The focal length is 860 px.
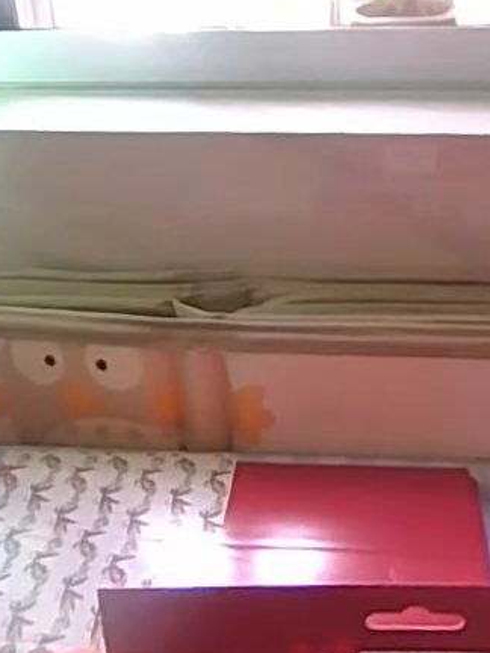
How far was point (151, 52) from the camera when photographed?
87.4 cm

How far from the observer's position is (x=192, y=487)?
2.091 feet

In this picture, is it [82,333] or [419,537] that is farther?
[82,333]

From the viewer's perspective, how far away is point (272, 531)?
60.1 centimetres

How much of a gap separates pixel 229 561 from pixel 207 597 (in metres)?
0.308

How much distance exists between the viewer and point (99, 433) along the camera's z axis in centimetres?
71.3

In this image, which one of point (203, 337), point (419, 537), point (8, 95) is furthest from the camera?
point (8, 95)

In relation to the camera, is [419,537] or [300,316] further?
[300,316]

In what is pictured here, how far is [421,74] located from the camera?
0.882 m

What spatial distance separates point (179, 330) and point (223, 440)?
0.103m

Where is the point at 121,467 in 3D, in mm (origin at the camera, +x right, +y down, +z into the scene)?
(-91, 105, 660)

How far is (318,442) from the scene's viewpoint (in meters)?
0.681

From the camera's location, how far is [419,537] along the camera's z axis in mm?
591

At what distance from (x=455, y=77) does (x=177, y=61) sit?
289mm

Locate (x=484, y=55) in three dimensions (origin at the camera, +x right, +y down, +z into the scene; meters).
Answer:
(0.247, -0.280, 0.866)

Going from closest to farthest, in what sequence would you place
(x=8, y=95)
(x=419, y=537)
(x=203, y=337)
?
(x=419, y=537) → (x=203, y=337) → (x=8, y=95)

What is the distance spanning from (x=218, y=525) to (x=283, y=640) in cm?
32.5

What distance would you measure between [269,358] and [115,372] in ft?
0.403

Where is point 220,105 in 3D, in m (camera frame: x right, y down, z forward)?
(-0.023, -0.207, 0.799)

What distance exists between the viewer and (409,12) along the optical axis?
90.0cm

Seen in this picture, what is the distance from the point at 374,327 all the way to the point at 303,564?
18.0 centimetres

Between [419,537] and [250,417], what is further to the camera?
[250,417]

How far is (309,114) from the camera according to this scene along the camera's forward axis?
77.4 cm
